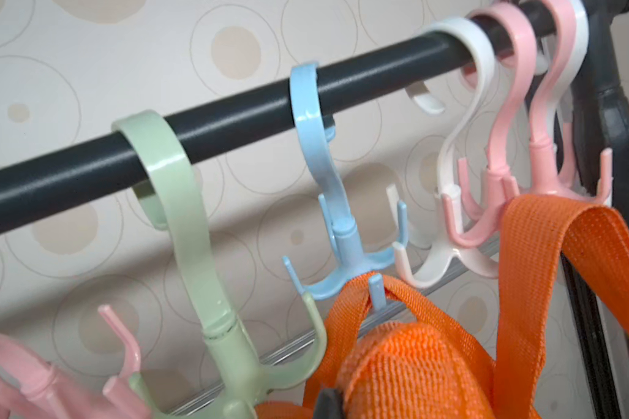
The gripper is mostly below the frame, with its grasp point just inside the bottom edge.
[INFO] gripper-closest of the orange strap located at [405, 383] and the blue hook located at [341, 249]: The orange strap.
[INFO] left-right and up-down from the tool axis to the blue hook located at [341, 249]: Left 0.003 m, then down 0.026 m.
